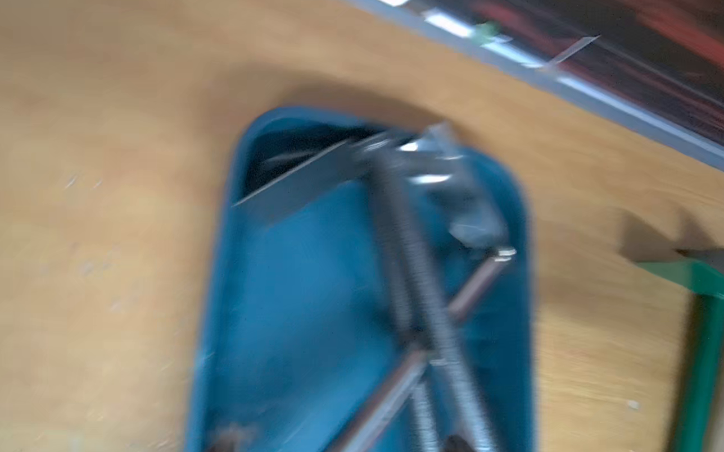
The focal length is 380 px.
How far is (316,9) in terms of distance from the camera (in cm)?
39.0

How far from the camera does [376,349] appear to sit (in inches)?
13.03

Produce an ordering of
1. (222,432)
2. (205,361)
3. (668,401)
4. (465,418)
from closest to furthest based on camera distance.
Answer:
(205,361) → (465,418) → (222,432) → (668,401)

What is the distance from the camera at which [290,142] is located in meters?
0.30

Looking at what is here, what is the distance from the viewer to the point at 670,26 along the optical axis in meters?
0.42

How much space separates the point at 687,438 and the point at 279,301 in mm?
444

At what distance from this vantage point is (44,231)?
0.854 ft

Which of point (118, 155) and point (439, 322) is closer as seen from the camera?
point (439, 322)

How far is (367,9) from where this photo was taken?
41.3cm

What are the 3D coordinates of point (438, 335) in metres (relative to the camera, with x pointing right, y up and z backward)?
(0.051, -0.071, -0.263)

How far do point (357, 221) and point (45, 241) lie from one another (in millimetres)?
248

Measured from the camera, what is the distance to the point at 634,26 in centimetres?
42.6

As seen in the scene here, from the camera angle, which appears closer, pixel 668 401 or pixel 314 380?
pixel 314 380

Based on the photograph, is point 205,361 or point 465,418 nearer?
point 205,361

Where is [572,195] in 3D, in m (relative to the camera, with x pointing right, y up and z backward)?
(0.242, 0.032, -0.465)

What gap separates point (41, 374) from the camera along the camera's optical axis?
0.24 meters

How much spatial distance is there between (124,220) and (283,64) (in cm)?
19.7

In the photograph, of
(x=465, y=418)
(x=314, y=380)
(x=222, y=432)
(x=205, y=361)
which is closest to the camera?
(x=205, y=361)

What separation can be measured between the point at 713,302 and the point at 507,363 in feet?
1.07

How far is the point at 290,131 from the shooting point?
0.29 metres

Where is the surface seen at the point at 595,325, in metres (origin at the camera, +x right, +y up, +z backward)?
(0.254, -0.104, -0.437)

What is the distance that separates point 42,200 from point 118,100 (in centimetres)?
9.4

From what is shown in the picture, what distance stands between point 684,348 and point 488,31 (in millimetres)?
422
